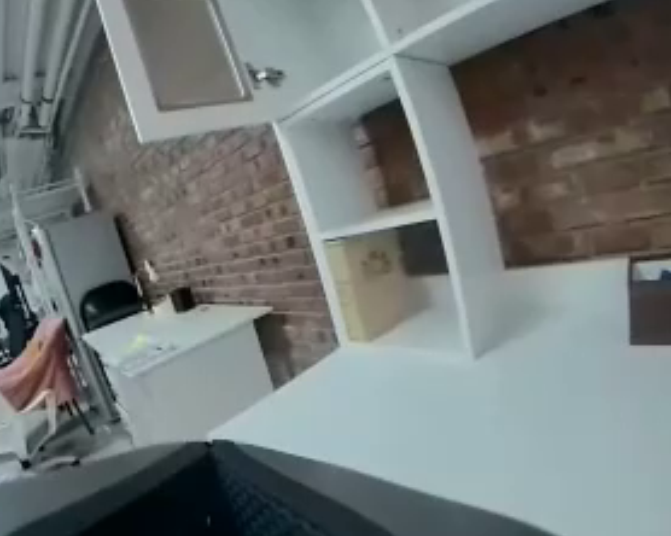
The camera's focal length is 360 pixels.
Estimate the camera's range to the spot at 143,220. 2.10 metres
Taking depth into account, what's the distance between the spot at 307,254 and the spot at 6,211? 3.74 metres
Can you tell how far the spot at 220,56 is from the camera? 0.64 metres
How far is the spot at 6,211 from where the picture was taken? 2.81 metres
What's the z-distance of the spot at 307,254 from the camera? 1.27 metres
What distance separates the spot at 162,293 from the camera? 2.20 metres
